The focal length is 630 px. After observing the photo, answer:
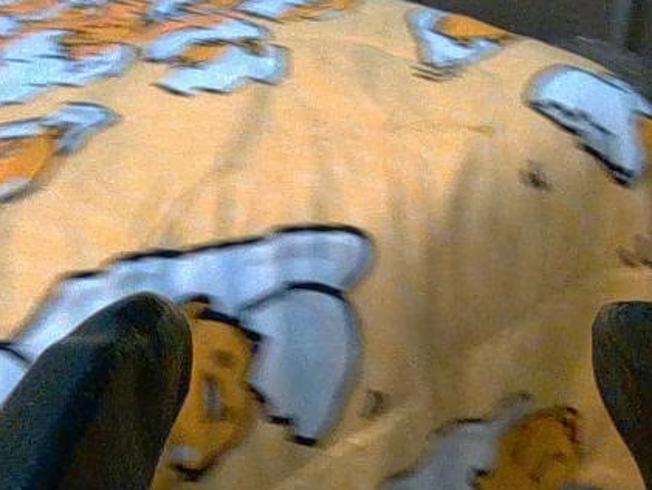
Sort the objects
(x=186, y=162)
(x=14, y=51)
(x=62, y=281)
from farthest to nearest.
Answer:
(x=14, y=51) > (x=186, y=162) > (x=62, y=281)

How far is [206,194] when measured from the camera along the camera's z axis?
1.388ft

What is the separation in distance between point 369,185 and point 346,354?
4.63 inches

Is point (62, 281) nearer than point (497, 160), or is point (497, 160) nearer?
point (62, 281)

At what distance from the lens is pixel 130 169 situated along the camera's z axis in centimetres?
45.0

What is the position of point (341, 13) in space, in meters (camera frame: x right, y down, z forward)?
(0.018, -0.260, 0.715)

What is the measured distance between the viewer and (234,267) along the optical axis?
0.396 metres

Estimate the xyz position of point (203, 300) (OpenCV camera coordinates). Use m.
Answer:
(-0.074, 0.034, 0.384)

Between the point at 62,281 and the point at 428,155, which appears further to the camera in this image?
the point at 428,155

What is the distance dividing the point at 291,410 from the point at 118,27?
0.606 meters

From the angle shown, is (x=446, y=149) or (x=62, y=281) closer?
(x=62, y=281)

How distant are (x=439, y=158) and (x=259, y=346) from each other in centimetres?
18.9

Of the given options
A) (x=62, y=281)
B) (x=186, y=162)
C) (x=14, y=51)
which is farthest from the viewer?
(x=14, y=51)

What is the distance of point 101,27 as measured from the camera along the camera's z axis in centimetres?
82.7

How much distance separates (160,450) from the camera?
92 millimetres

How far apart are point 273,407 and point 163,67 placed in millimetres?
372

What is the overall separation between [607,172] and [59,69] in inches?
21.48

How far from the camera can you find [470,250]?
1.492 feet

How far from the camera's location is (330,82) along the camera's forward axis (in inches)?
21.31

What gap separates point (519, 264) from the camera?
18.93 inches

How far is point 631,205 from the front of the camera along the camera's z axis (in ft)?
1.687

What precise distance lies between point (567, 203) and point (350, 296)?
202 mm

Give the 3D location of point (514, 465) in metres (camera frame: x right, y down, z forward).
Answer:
(0.166, 0.194, 0.541)
